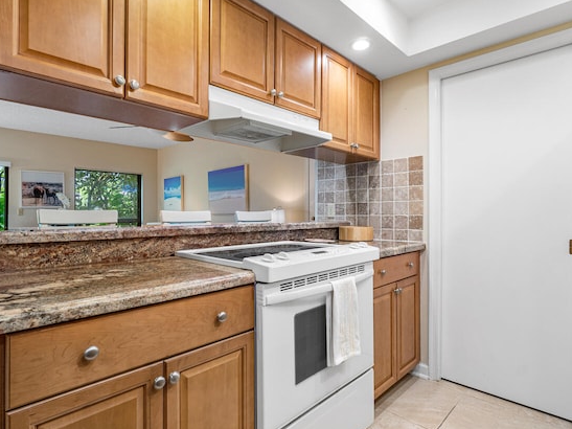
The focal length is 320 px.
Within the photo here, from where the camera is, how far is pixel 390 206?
2.43 meters

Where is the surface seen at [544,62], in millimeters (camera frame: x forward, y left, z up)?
(1846, -1468, 866)

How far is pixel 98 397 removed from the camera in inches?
30.6

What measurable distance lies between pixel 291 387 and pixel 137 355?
2.00 ft

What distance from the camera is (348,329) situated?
1427mm

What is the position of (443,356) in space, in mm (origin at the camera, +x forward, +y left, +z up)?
(2216, -1074, -963)

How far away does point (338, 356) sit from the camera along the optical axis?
136cm

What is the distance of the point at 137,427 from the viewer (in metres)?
0.84

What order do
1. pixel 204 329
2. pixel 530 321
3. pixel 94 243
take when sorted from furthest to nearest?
pixel 530 321, pixel 94 243, pixel 204 329

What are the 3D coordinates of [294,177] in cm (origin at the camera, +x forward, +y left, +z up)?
(264, -7, 31)

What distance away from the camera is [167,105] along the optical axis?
4.12 ft

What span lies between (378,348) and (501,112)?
5.27ft

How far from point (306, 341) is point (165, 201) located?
5.04ft

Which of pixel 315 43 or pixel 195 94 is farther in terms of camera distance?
pixel 315 43

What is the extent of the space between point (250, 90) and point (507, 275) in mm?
1849

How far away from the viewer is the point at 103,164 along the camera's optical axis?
81.9 inches

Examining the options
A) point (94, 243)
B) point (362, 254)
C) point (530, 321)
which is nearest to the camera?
point (94, 243)

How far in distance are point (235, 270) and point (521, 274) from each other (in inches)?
69.1

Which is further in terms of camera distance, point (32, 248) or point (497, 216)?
point (497, 216)

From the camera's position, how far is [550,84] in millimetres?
1823

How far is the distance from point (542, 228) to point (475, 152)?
59 centimetres

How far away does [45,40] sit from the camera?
38.4 inches
